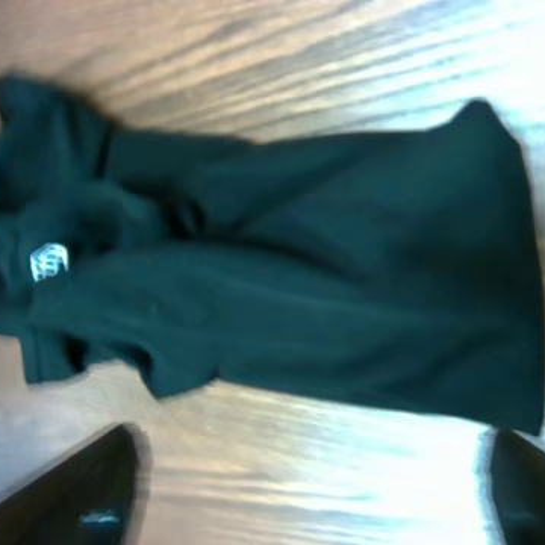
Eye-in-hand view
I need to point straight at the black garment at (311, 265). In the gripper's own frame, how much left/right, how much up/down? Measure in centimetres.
Left 0.2 centimetres / down 3.3 centimetres.
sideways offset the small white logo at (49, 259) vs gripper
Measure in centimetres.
Left 16.9 centimetres.
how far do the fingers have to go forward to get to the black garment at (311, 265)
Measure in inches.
Roughly 6.4 inches.
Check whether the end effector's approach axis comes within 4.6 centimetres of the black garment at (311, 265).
Yes.
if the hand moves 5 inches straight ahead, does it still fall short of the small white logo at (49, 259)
Yes.
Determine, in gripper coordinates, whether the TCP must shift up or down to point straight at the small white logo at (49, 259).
Down.
